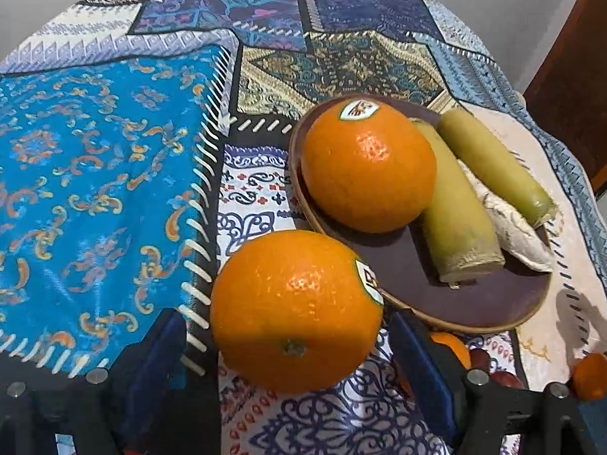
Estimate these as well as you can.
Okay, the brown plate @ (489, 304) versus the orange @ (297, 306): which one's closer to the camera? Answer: the orange
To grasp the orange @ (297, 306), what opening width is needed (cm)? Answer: roughly 5.8 cm
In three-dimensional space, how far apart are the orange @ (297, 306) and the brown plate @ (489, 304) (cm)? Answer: roughly 11.6 cm
